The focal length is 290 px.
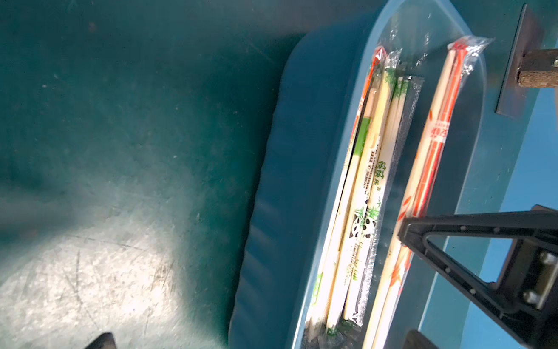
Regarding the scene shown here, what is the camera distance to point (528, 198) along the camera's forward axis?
60.0 cm

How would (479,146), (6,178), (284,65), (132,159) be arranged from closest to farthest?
1. (6,178)
2. (132,159)
3. (284,65)
4. (479,146)

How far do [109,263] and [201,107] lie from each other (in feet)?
0.268

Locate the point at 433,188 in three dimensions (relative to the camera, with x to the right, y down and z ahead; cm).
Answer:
(12.3, 1.0, 23.9)

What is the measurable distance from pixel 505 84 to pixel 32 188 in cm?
55.2

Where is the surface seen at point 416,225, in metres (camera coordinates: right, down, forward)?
(0.086, 0.029, 0.187)

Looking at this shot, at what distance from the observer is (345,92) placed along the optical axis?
0.381ft

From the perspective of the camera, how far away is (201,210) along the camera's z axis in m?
0.156

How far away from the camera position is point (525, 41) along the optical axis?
0.437m

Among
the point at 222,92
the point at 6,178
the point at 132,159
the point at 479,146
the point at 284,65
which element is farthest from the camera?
the point at 479,146

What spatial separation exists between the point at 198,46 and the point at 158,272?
0.110m

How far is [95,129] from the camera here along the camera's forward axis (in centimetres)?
11.3

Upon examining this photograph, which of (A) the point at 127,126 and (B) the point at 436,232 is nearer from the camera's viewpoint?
(A) the point at 127,126

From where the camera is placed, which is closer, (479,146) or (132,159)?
(132,159)

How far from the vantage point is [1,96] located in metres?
0.092

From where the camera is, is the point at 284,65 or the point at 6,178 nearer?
the point at 6,178

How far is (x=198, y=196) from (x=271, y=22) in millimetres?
98

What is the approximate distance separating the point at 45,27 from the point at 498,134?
1.913 ft

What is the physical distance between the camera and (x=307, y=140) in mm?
133

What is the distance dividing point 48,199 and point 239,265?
111 mm

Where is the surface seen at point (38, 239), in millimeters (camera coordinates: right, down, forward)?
(-97, 25, 110)

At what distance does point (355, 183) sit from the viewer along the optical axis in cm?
21.4

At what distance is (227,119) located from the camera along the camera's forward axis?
0.152m
